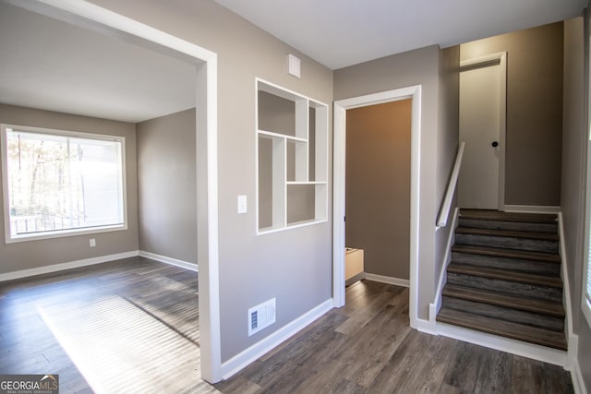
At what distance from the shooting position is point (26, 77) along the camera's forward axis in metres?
3.14

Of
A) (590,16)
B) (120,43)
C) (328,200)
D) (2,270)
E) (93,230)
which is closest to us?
(590,16)

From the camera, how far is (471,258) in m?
3.02

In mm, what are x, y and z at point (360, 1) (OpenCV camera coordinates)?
(424, -1275, 1910)

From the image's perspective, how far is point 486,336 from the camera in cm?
241

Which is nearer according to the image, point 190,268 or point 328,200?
point 328,200

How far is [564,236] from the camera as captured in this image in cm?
267

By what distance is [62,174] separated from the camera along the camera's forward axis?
4754 millimetres

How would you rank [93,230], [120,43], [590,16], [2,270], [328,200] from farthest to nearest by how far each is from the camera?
[93,230] > [2,270] > [328,200] > [120,43] > [590,16]

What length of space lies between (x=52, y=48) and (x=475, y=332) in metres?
4.30

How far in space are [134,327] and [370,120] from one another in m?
3.62

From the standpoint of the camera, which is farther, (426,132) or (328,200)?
(328,200)

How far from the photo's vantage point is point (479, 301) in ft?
8.58

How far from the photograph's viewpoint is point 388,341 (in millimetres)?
2492

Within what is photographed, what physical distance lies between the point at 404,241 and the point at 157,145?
4.35 m

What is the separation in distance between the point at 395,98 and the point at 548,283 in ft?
6.85

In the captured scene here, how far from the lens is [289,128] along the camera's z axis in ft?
11.4

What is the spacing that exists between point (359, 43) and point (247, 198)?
1640 millimetres

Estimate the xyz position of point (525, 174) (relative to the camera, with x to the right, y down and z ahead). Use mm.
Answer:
(2951, -284, 3758)

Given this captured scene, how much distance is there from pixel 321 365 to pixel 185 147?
12.6 feet

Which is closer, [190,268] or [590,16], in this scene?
[590,16]

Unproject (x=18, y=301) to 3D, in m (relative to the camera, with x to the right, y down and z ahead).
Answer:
(-3.24, 1.22, 3.43)

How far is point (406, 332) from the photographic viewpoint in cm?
264
